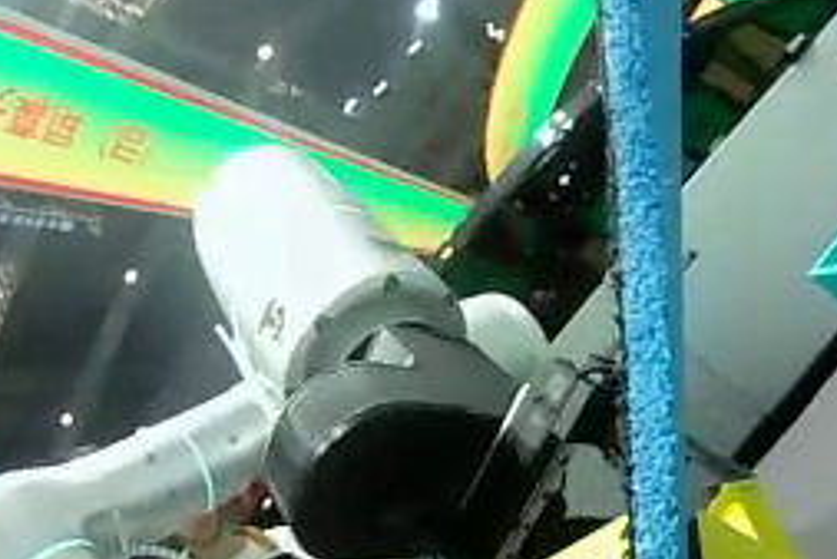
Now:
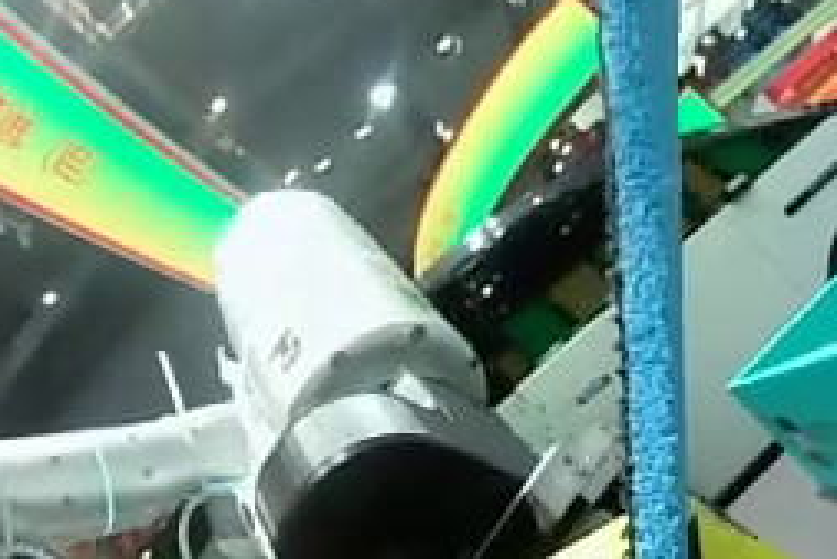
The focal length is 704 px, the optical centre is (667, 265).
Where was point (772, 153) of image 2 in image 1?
[829, 8]
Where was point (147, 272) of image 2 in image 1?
hidden
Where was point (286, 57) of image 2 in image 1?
out of view
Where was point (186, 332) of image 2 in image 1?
hidden
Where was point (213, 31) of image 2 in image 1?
out of view
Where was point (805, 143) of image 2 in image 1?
out of view
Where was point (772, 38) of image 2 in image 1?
out of view
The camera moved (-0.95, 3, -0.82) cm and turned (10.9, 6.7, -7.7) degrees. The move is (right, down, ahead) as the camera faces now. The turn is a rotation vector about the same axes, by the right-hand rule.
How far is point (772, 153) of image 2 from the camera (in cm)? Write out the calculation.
Match in image 1: (829, 8)
Lens distortion: too large to triangulate
Depth by eye ≈ 283.2 cm
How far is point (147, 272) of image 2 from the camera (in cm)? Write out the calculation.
Match in image 1: hidden, so can't triangulate
Depth by eye ≈ 545.2 cm
